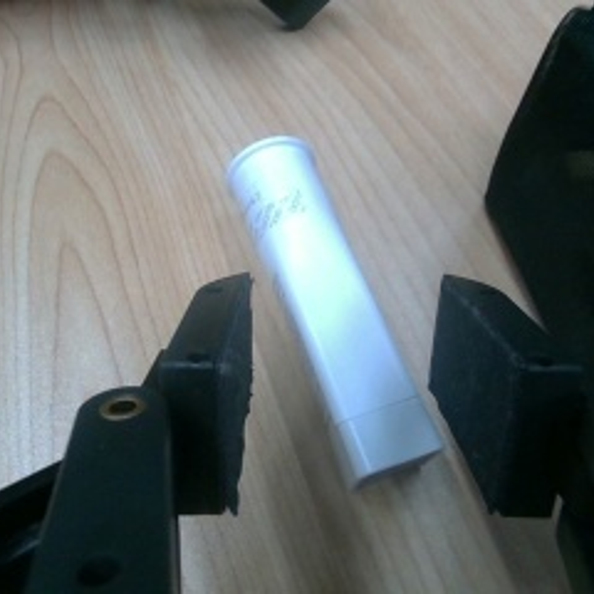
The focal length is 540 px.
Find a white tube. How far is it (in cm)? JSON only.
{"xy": [384, 434], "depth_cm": 11.0}
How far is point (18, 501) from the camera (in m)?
0.062
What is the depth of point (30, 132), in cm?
18.0
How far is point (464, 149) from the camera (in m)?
0.181
